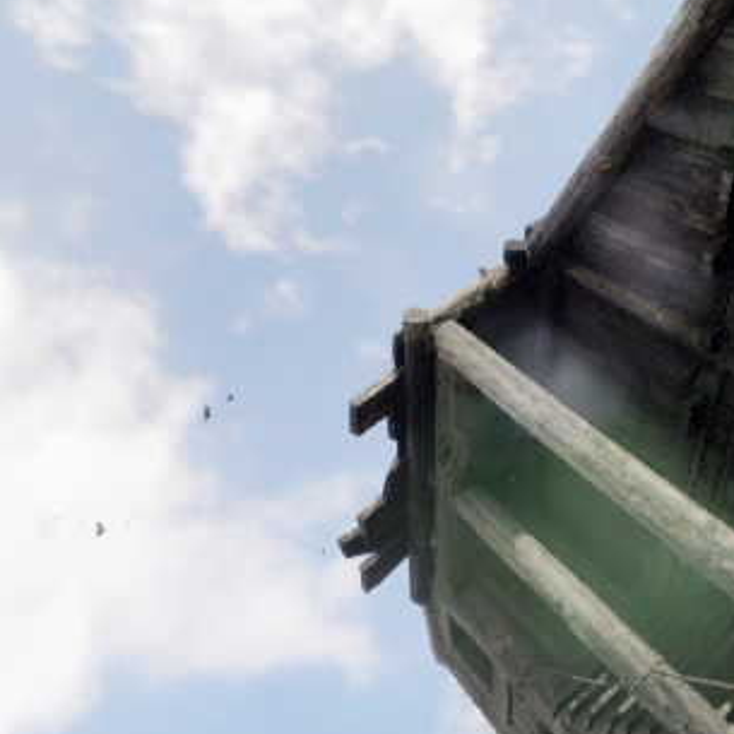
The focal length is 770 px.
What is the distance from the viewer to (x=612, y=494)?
6.84 m

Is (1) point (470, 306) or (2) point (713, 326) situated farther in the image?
(1) point (470, 306)

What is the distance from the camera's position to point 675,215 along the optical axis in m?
7.69

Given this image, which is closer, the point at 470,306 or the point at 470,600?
the point at 470,306

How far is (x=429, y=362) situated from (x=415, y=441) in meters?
1.21

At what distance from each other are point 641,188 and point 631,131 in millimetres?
706

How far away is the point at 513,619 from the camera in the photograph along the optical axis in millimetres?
10960

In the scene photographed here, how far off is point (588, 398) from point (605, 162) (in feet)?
11.5

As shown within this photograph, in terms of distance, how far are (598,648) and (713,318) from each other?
12.0 ft

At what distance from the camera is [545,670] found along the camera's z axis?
10031 mm

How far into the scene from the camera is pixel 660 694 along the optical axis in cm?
759

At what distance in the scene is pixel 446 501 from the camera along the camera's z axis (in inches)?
394

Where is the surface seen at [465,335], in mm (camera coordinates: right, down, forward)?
(1168, -374, 8560)

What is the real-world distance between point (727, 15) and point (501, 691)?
949 centimetres

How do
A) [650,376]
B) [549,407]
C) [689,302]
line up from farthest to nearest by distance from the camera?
[650,376]
[689,302]
[549,407]

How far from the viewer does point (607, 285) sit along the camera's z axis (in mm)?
8891

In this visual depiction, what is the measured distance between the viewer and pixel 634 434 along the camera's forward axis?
383 inches

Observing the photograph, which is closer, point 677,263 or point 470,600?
point 677,263

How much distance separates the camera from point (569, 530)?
12.0m

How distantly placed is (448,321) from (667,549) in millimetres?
4436

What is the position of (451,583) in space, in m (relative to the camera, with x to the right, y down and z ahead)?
(1.29, 2.95, 11.11)

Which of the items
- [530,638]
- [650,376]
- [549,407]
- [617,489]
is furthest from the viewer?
[530,638]

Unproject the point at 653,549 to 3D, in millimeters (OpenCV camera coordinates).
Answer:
(3957, 2456, 10317)
